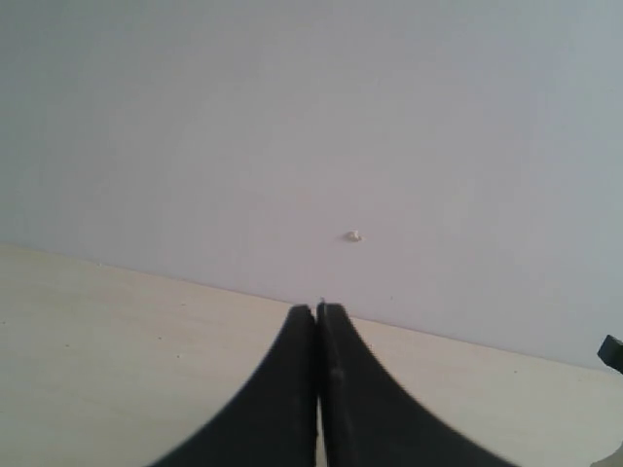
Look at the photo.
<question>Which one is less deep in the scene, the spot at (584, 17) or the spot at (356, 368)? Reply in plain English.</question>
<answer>It looks like the spot at (356, 368) is nearer.</answer>
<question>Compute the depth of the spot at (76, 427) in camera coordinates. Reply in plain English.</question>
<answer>It's about 40.4 cm away.</answer>
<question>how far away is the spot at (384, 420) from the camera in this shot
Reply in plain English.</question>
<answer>Roughly 6.9 cm from the viewpoint.</answer>
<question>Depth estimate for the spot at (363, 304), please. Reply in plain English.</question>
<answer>Around 73.2 cm.</answer>
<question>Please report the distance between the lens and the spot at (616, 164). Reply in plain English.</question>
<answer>Depth: 67.1 cm.</answer>
